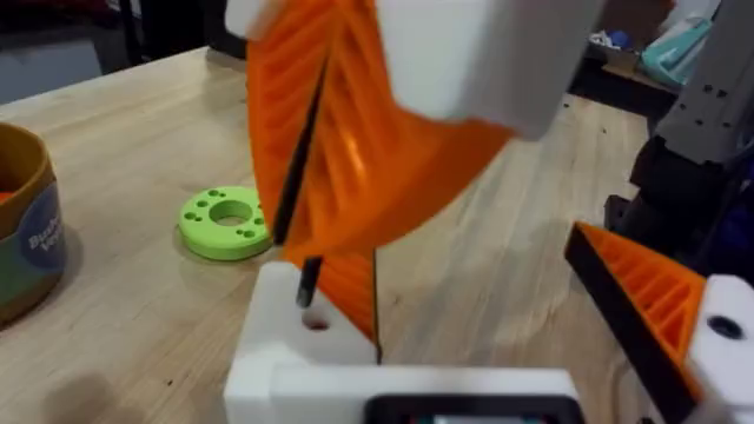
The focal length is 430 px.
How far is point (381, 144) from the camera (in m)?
0.097
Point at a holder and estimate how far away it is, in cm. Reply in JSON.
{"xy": [295, 360], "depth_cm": 9.4}
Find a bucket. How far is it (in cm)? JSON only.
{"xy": [21, 236], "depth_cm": 26.9}
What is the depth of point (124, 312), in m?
0.318
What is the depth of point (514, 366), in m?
0.339
